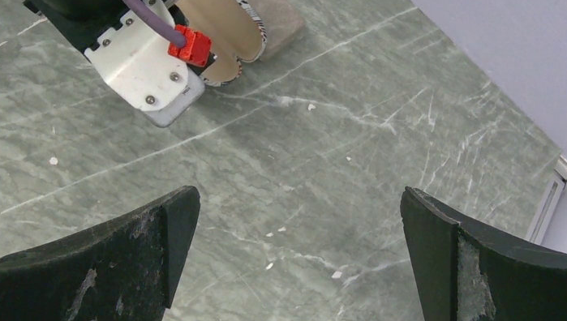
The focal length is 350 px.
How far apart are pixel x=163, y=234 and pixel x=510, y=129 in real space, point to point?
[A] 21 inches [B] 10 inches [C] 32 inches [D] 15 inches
[A] 21 inches
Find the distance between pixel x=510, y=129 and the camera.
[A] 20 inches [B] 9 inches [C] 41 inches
[A] 20 inches
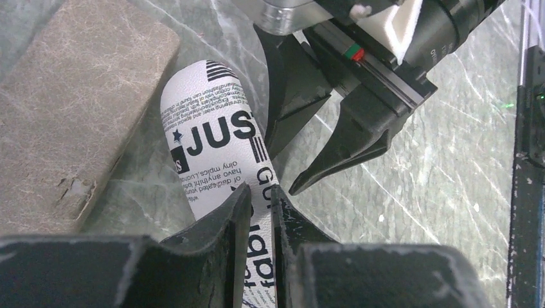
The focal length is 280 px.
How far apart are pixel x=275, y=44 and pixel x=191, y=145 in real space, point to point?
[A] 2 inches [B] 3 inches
[B] 3 inches
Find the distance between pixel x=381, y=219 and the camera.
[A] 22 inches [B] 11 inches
[B] 11 inches
